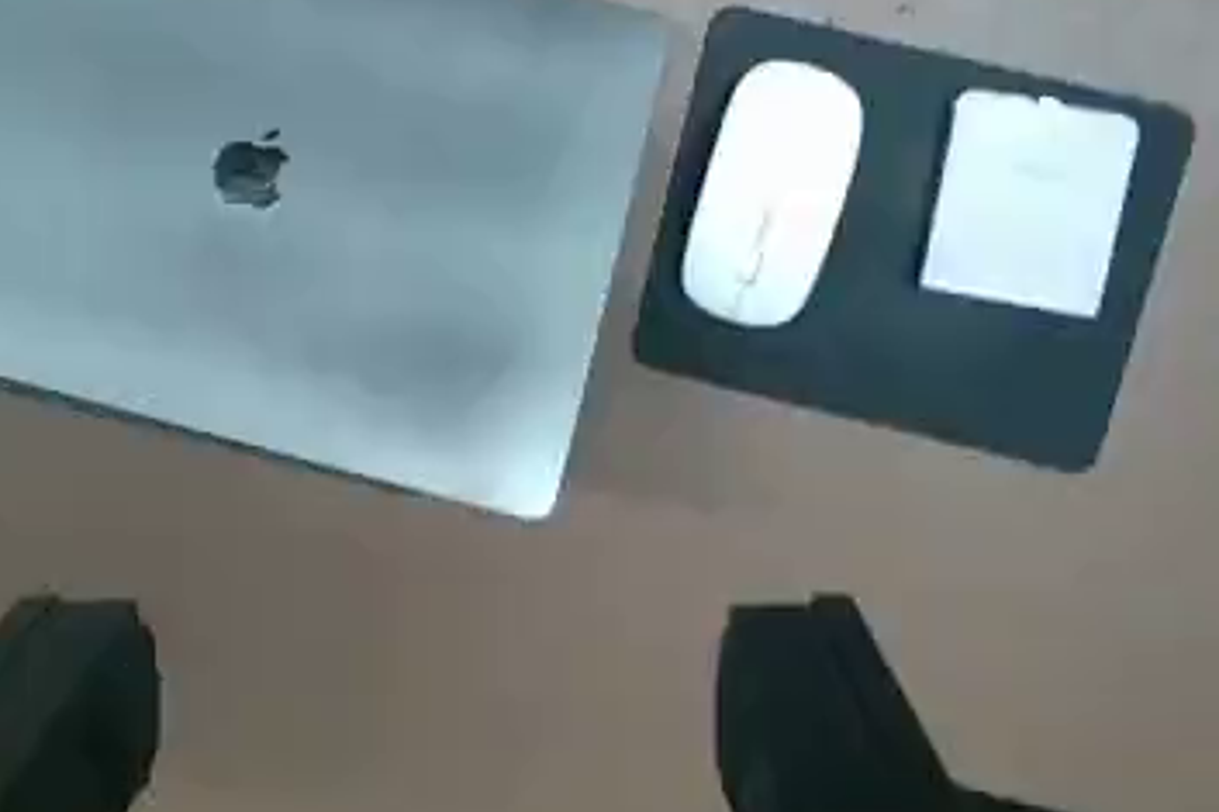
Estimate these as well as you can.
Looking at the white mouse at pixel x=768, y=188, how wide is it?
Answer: 58mm
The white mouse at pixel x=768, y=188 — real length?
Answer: 111mm
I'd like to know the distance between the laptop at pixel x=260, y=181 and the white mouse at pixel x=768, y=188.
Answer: 207mm
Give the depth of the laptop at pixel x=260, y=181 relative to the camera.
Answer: 539mm
